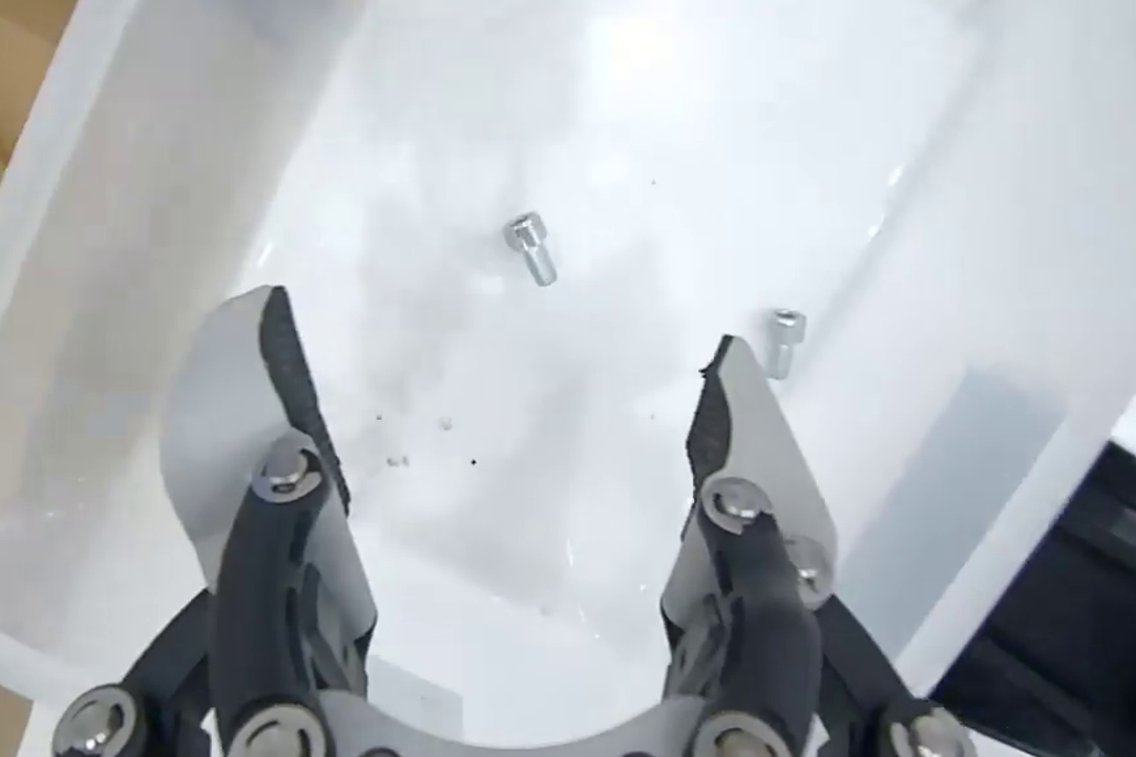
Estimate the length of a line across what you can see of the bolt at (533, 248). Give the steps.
True size ≈ 2.4 cm
Endpoints: (518, 217), (551, 284)
Size in the image = √((551 − 518)² + (284 − 217)²) = 75 px
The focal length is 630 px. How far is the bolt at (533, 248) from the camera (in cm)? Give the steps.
Depth = focal length × true size ÷ size in the image = 630 × 2.4 ÷ 75 = 20.2 cm
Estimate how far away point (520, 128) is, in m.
0.193
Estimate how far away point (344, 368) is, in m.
0.204
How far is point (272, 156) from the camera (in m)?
0.187
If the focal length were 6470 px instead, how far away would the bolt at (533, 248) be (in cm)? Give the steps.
Depth = focal length × true size ÷ size in the image = 6470 × 2.4 ÷ 75 = 207.0 cm
